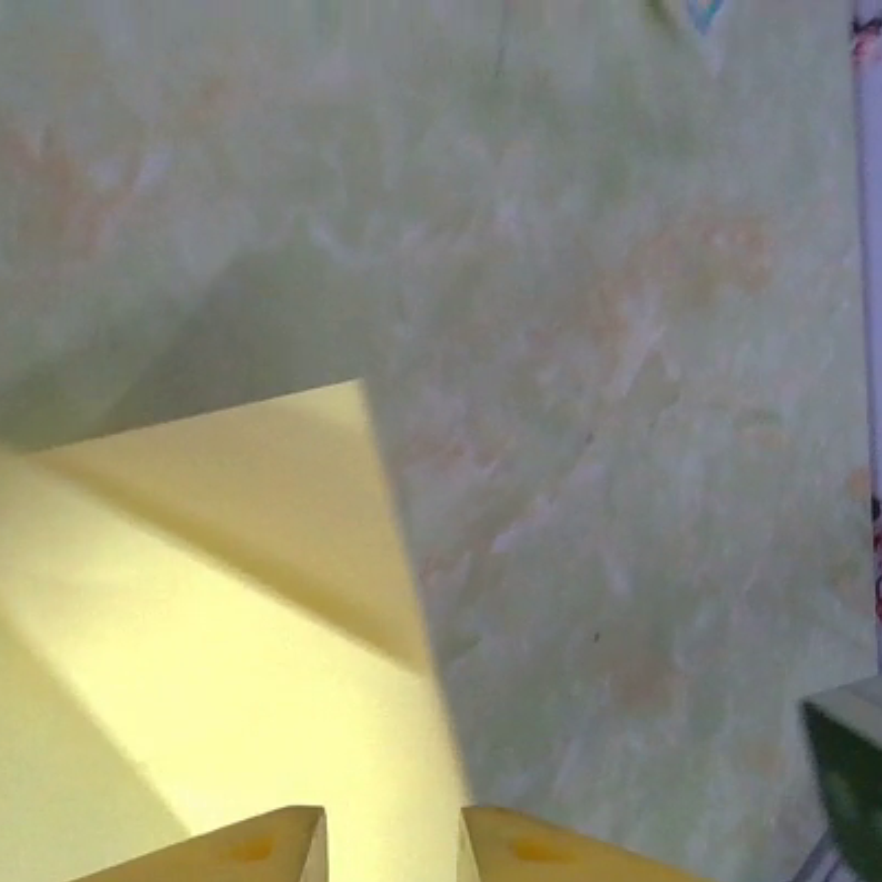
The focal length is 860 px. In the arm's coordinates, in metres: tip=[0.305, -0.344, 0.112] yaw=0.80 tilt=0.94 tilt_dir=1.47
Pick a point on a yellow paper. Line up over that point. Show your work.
Yellow paper: at (165, 624)
Spot straight below the gripper: (40, 693)
Gap right in the image ≈ 0.014 m
Gap up in the image ≈ 0.013 m
Image right, in the arm's axes = (cos(yaw), sin(yaw)) = (cos(0.80), sin(0.80)) = (0.697, 0.717)
Image up, in the arm's axes = (-sin(yaw), cos(yaw)) = (-0.717, 0.697)
Move = gap right × image right + gap up × image up = 0.014 × (0.697, 0.717) + 0.013 × (-0.717, 0.697) = (0.000, 0.019) m
Goal = tip + move = (0.305, -0.344) + (0.000, 0.019) = (0.305, -0.325) m
Distance to move = √(0.000² + 0.019²) = 0.019 m
Lined up to begin with (within 0.02 m)? 0.019 < 0.02, so yes
